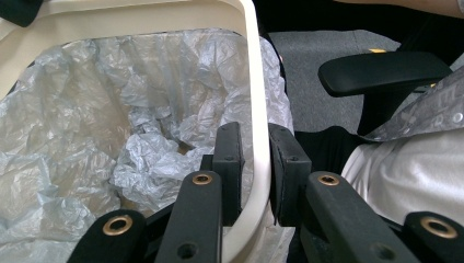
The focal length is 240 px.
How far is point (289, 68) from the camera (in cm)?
132.6
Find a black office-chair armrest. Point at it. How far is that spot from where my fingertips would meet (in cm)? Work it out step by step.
Where the fingertips would meet: pixel (252, 147), depth: about 11.4 cm
Black office-chair armrest: pixel (374, 72), depth: about 43.9 cm
Ahead = object depth - fingertip depth = 43.9 - 11.4 = 32.5 cm
Right of the fingertips: about 25.6 cm
Down from the fingertips: about -11.7 cm
Total distance = sqrt(ahead^2 + right^2 + down^2) = sqrt(32.5^2 + 25.6^2 + (-11.7)^2) = 43.0 cm
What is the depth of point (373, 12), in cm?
117.6
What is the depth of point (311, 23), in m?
1.253
